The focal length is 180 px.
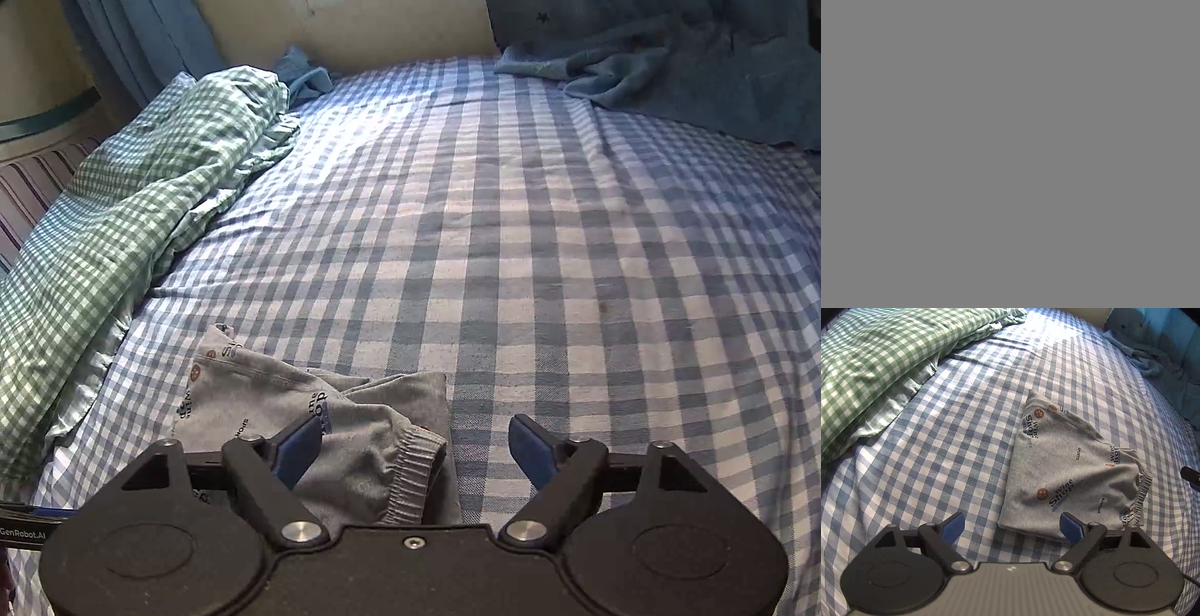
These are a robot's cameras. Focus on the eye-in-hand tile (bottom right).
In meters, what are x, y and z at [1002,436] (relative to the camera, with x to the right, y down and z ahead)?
(-0.016, -0.060, 0.291)

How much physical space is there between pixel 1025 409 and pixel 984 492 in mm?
159

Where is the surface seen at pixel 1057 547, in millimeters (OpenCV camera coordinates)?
(69, 114, 243)

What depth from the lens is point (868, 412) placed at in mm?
220

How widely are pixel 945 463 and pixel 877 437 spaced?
5.69 inches

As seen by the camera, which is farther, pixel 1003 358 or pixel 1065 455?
pixel 1003 358

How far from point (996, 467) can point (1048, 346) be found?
0.44 m

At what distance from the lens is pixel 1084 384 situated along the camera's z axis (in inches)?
15.61

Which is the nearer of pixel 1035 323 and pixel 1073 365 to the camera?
pixel 1073 365

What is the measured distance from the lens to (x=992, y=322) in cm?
35.9

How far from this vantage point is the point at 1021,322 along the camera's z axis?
1.530 feet

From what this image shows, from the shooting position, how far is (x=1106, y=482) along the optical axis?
0.26m

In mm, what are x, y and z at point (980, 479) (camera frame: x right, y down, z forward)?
(-47, 10, 260)

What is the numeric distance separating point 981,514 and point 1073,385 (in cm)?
37.2

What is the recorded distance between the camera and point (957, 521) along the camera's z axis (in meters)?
0.13

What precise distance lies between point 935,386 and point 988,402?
0.12 meters

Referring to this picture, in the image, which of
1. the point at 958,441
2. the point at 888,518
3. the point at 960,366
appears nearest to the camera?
the point at 888,518

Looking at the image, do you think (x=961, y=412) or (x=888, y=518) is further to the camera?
(x=961, y=412)

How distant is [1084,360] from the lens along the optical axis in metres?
0.46

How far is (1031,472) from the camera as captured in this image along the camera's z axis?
0.24 meters

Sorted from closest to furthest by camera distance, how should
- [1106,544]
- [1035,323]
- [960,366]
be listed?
[1106,544] → [960,366] → [1035,323]

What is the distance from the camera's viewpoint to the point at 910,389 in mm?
270

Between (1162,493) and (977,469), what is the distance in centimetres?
46.9
